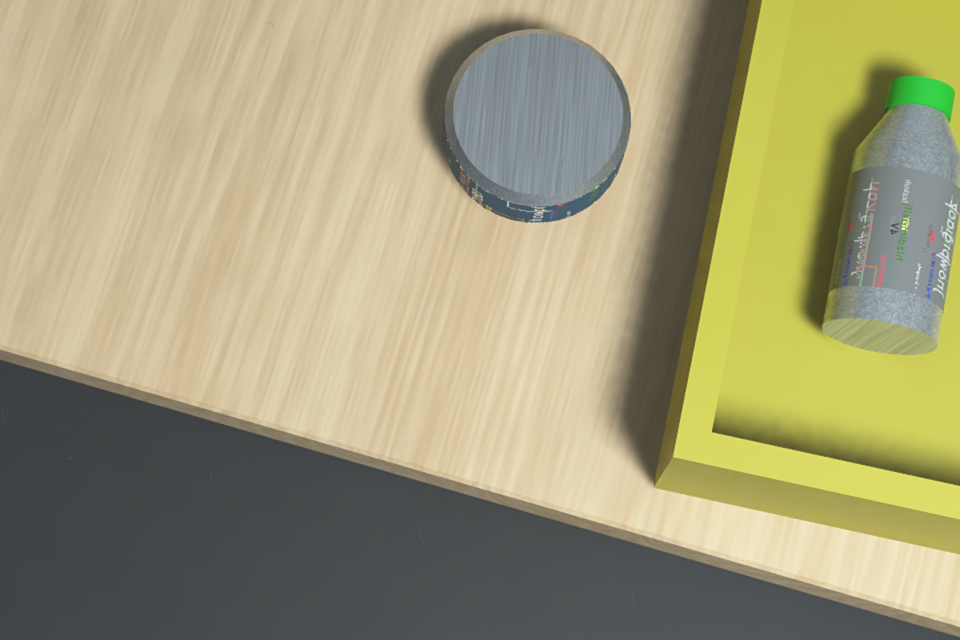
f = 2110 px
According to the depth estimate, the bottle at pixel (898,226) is 36.4 in from the camera.
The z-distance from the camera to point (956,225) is 37.1 in.
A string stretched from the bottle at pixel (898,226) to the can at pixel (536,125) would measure 6.6 in.
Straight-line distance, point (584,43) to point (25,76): 10.3 in.
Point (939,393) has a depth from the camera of 37.8 in.
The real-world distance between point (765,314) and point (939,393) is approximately 3.4 in.
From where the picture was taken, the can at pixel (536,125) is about 37.5 in away.
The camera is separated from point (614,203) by 38.6 in.
